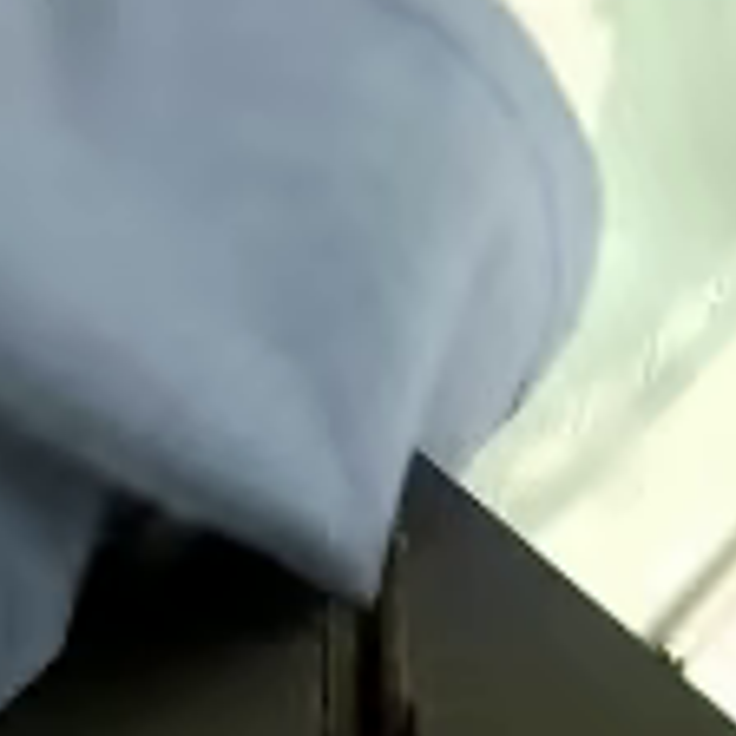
In camera coordinates, pixel (x=647, y=456) has a depth of 17.4 in.
The depth of pixel (x=614, y=246) is 16.7 in.
By my estimate, pixel (x=607, y=88) is 16.3 in from the camera.
